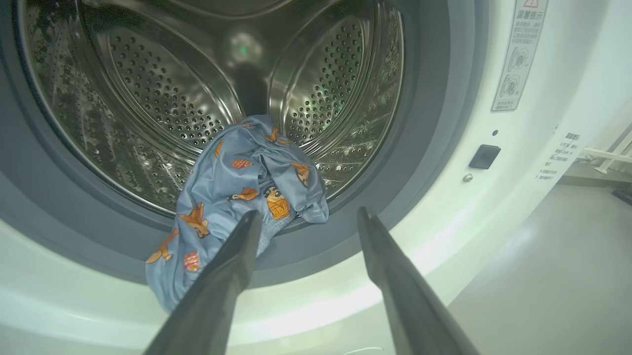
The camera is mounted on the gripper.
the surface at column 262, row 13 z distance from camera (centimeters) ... 36
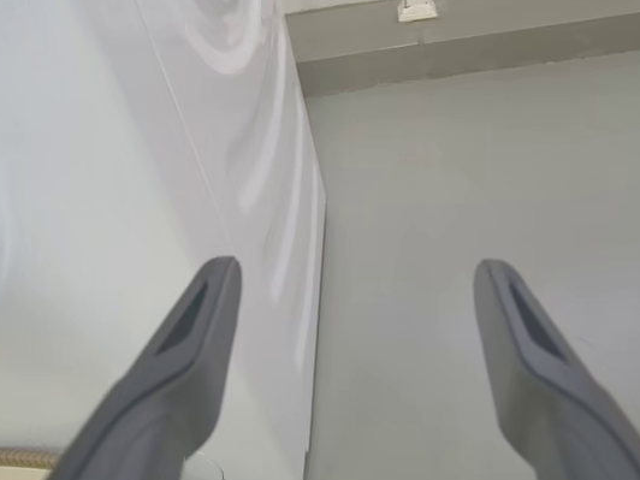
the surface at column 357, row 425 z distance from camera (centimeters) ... 53
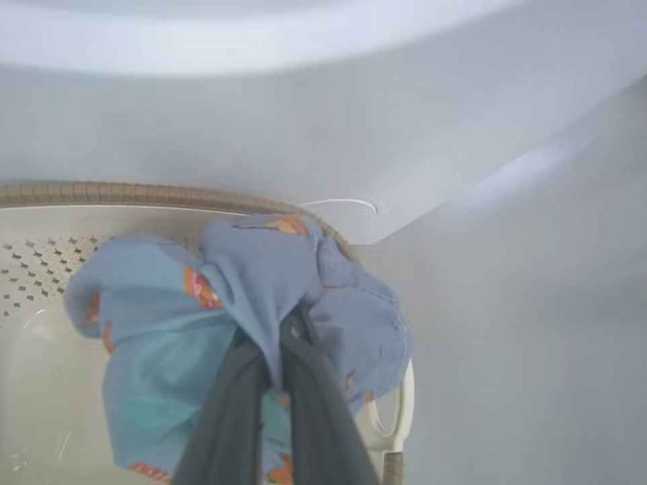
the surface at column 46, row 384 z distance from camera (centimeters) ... 22
